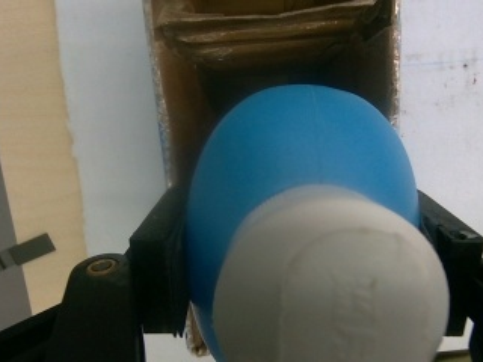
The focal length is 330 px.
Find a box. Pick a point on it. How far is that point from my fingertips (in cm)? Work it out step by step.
Where the fingertips would meet: at (286, 203), depth: about 11.4 cm
Box: at (233, 49), depth: about 19.2 cm
Forward = object depth - fingertip depth = 19.2 - 11.4 = 7.8 cm
Right of the fingertips: about -2.4 cm
Down from the fingertips: about -8.5 cm
Total distance = sqrt(forward^2 + right^2 + down^2) = sqrt(7.8^2 + (-2.4)^2 + (-8.5)^2) = 11.8 cm
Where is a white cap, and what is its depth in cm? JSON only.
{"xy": [332, 294], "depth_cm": 5.3}
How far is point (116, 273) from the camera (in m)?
0.07
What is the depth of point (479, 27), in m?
0.30
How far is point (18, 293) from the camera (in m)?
1.04
